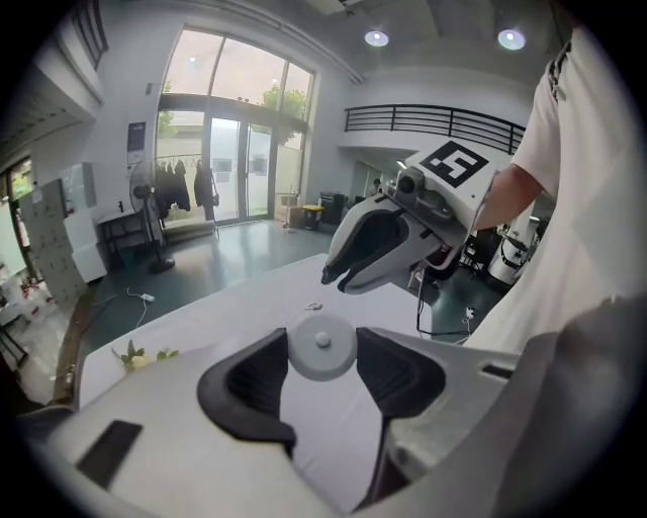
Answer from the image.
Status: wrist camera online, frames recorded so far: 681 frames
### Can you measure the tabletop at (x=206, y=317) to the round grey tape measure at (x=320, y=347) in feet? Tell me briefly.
Roughly 1.6 feet in a straight line.

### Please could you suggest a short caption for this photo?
Two grippers at work in a bright, high-ceilinged room

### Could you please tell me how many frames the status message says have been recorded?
681 frames

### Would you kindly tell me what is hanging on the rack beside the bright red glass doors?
The glass doors have white frames rather than red ones, and dark clothes are hanging on the rack beside them.

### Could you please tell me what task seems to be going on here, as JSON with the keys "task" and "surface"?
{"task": "handling a round grey object with a gripper", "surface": "white table"}

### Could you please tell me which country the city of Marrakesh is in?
Morocco

